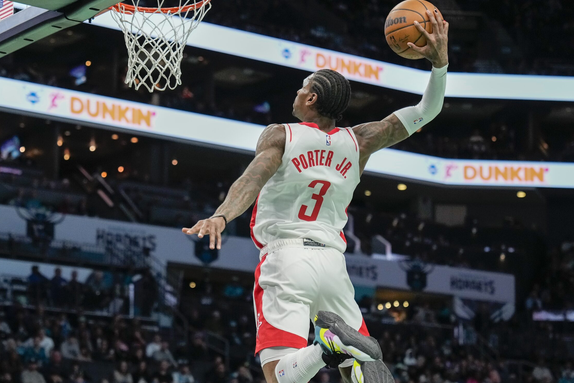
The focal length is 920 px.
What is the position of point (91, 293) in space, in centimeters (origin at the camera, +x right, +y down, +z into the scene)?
(-414, 216, 1956)

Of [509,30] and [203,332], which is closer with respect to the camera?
[203,332]

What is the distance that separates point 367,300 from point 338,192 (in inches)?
807

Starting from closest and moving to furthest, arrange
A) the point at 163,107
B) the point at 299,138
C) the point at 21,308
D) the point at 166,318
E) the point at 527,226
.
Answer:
the point at 299,138, the point at 21,308, the point at 166,318, the point at 163,107, the point at 527,226

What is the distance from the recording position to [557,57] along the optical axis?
3732 centimetres

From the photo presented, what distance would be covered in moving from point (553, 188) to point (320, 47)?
1030 centimetres

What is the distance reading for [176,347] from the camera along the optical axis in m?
19.3

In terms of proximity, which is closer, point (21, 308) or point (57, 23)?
point (57, 23)

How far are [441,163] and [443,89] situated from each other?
28.4 m

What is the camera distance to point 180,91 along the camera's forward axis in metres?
30.7

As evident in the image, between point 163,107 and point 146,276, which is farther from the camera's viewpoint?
point 163,107

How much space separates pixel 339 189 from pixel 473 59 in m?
31.6

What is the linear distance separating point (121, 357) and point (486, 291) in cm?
1650

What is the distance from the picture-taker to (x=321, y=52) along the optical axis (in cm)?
3118

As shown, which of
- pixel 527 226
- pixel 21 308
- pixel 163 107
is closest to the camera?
pixel 21 308

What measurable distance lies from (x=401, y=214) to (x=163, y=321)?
16960 mm

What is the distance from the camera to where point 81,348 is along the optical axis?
16977mm

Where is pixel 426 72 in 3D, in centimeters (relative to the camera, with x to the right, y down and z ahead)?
(505, -432, 3358)

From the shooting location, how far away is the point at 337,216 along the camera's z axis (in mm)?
5618

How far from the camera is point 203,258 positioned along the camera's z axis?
86.2 feet

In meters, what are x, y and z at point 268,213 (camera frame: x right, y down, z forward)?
(-0.11, 0.13, 5.55)

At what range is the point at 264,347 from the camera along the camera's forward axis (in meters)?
5.37

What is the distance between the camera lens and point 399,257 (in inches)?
1160
